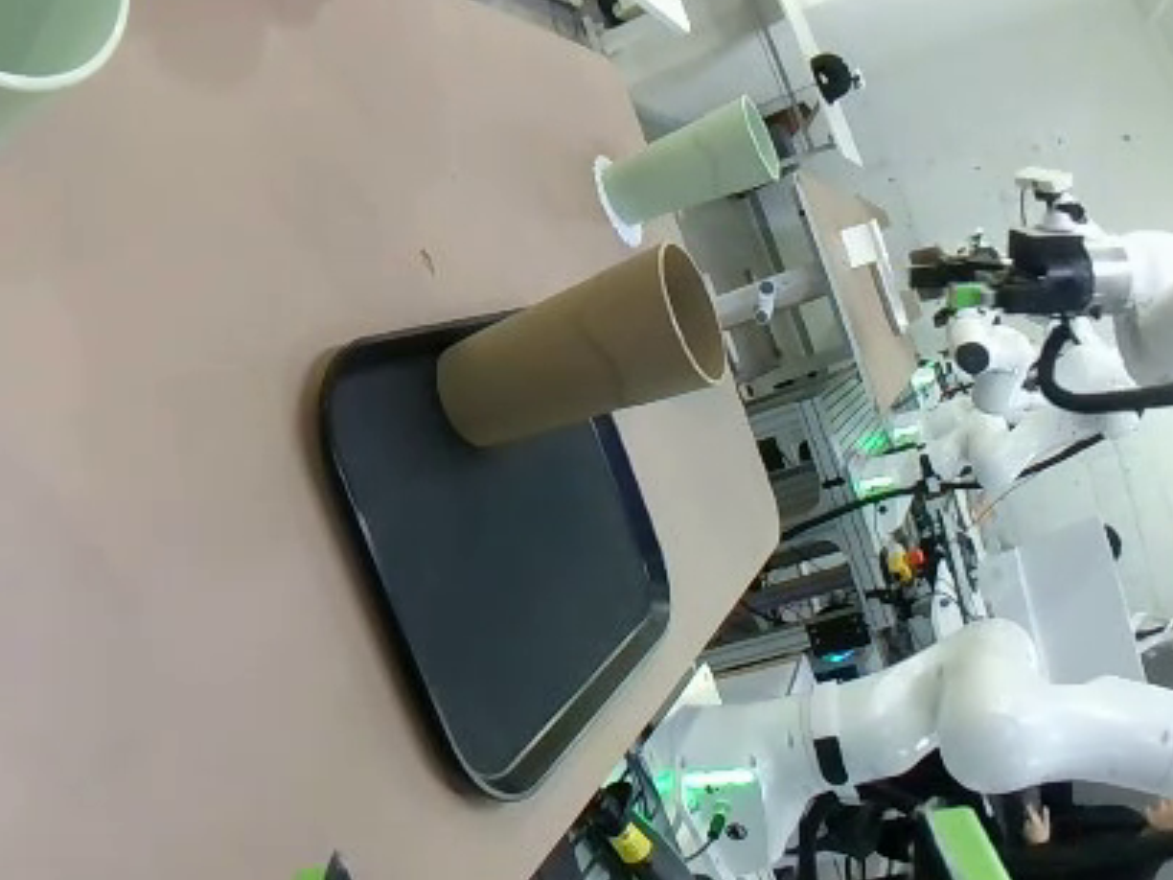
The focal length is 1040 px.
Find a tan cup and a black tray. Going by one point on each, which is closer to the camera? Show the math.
Tan cup: pixel (631, 337), depth ≈ 54.9 cm
Black tray: pixel (516, 562), depth ≈ 64.1 cm
Depths: 54.9 < 64.1
Answer: tan cup
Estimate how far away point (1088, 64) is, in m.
4.317
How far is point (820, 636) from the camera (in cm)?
265.0
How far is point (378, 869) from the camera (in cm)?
44.4
